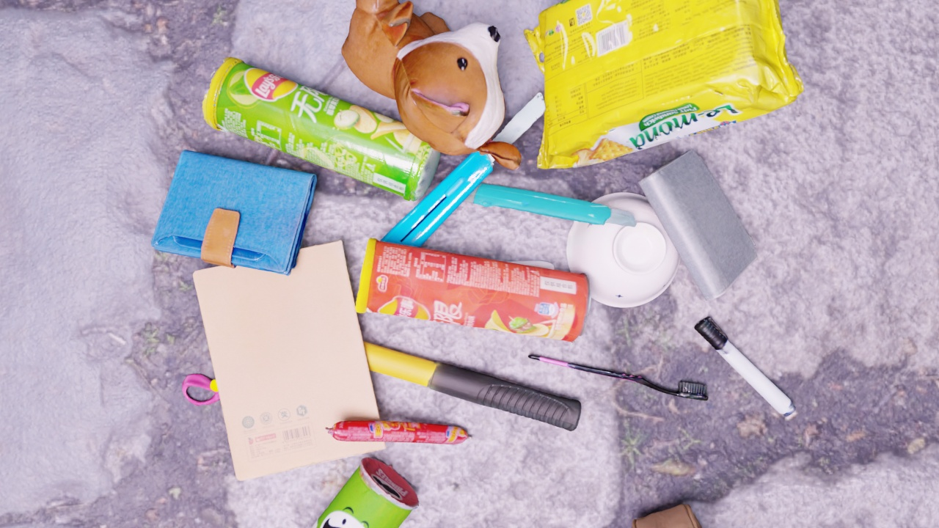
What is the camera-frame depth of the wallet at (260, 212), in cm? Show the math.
Edge pixels: (165, 199), (304, 226)
Real span parallel to the image plane ≈ 13.4 cm
Apparent span = √((304 - 165)² + (226 - 199)²) = 142 px
Focal length ≈ 670 px
Depth = focal length · real span / apparent span = 670 · 13.4 / 142 = 63.2 cm
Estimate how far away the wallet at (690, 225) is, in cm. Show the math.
Edge pixels: (666, 164), (733, 282)
Real span parallel to the image plane ≈ 13.2 cm
Apparent span = √((733 - 666)² + (282 - 164)²) = 136 px
Depth = focal length · real span / apparent span = 670 · 13.2 / 136 = 65.0 cm
